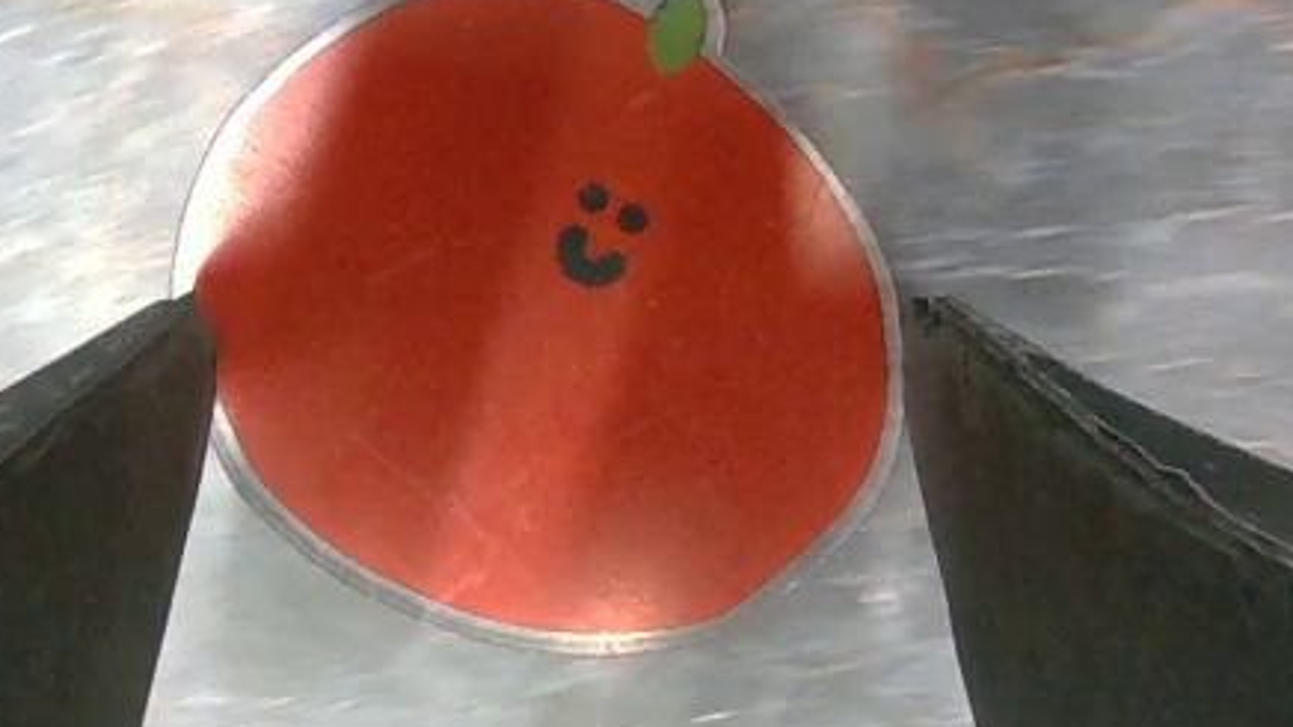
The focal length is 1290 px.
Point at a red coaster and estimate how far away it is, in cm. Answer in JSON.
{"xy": [532, 271], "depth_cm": 15.0}
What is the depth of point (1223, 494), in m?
0.087
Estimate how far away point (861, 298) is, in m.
0.151
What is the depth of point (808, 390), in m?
0.153
